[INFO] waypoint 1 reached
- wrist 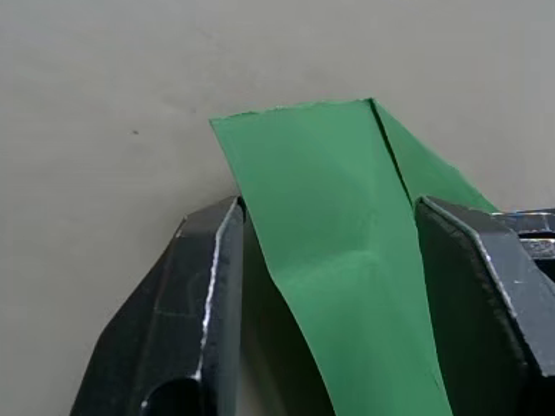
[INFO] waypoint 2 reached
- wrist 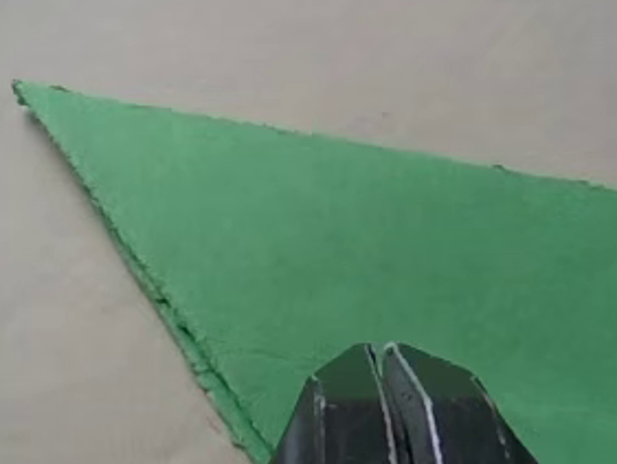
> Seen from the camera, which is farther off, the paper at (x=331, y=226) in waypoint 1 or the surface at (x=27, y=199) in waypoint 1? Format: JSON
{"result": "paper at (x=331, y=226) in waypoint 1"}
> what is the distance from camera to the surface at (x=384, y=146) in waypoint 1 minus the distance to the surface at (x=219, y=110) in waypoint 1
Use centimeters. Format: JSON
{"result_cm": 3}
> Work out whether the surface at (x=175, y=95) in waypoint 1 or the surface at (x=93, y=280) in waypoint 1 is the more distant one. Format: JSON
{"result": "surface at (x=175, y=95) in waypoint 1"}
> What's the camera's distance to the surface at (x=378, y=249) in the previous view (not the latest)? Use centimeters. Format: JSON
{"result_cm": 14}
